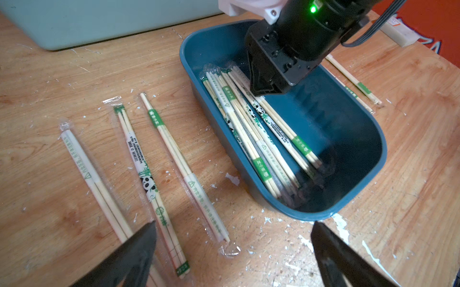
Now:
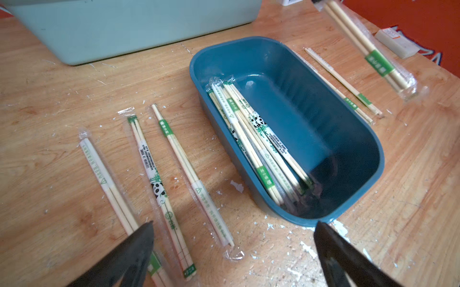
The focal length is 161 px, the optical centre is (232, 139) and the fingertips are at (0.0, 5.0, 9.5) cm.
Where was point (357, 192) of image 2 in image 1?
[359, 183]
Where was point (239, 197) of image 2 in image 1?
[235, 191]
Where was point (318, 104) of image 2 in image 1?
[316, 93]
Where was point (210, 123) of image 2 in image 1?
[203, 112]
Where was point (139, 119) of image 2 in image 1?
[126, 109]
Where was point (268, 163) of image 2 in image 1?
[265, 154]
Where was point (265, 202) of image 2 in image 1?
[262, 195]
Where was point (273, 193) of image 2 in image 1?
[270, 186]
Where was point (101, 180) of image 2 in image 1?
[86, 174]
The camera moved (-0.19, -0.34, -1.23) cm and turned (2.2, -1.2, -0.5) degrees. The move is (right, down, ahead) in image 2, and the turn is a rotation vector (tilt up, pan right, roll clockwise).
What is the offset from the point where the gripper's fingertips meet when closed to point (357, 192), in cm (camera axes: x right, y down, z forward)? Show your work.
In image 1: (359, 183)
Lens distortion: small
Without the rotation = (359, 183) rotated by (-2.2, 1.2, 0.5) degrees = (366, 192)
Disparity in x = 366 - 357 = 9 px, too small to triangulate
Estimated depth ≈ 15.3 cm
Right of the camera ≈ 11.9 cm
Down from the camera ≈ 4.7 cm
Offset = (right, down, depth) - fingertips = (11.9, 4.7, 15.3) - (0.0, 5.0, 9.5) = (11.9, -0.3, 5.8) cm
Is that point where the fingertips would close? no
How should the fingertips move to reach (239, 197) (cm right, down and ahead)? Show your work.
In image 1: (235, 191)
Lens distortion: small
Without the rotation = (235, 191) rotated by (-2.2, 1.2, 0.5) degrees = (238, 198)
Disparity in x = 238 - 239 = -1 px, too small to triangulate
Estimated depth ≈ 20.1 cm
Right of the camera ≈ 0.9 cm
Down from the camera ≈ 6.9 cm
Offset = (right, down, depth) - fingertips = (0.9, 6.9, 20.1) - (0.0, 5.0, 9.5) = (0.9, 1.9, 10.6) cm
Is that point where the fingertips would close? no
